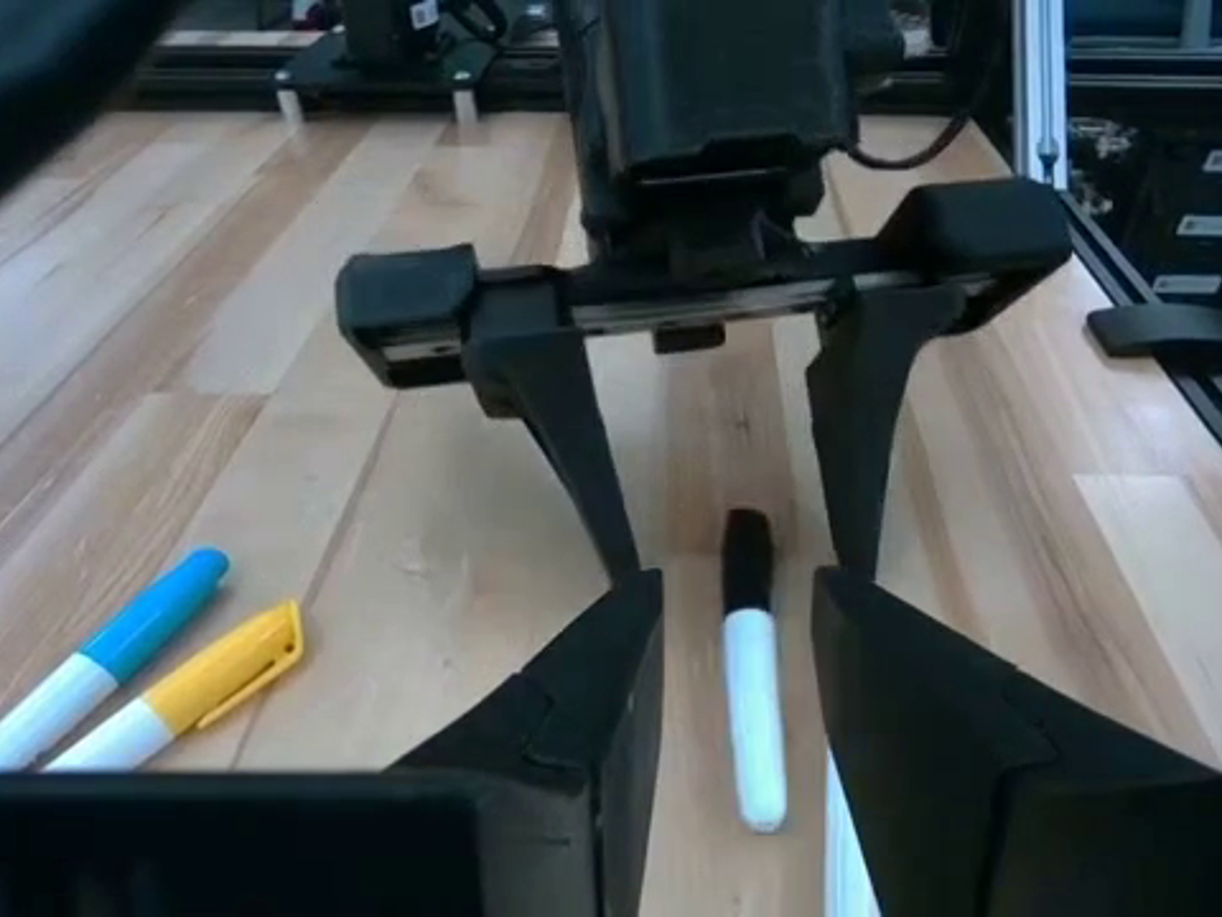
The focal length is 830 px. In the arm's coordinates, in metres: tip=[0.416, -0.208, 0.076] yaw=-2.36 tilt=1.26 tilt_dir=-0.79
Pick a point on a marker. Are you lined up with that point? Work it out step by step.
Marker: at (169, 602)
Going straight down, the gripper lands at: (731, 901)
Error right in the image ≈ -0.136 m
Error up in the image ≈ 0.066 m
Image right, in the arm's axes = (cos(yaw), sin(yaw)) = (cos(-2.36), sin(-2.36)) = (-0.710, -0.704)
Image up, in the arm's axes = (-sin(yaw), cos(yaw)) = (0.704, -0.710)
Move = error right · image right + error up · image up = -0.136 · (-0.710, -0.704) + 0.066 · (0.704, -0.710) = (0.143, 0.049) m
New position = tip + move = (0.416, -0.208) + (0.143, 0.049) = (0.559, -0.159) m
Length of the move = √(0.143² + 0.049²) = 0.151 m
Lined up (within 0.02 m)? 0.151 ≥ 0.02, so no
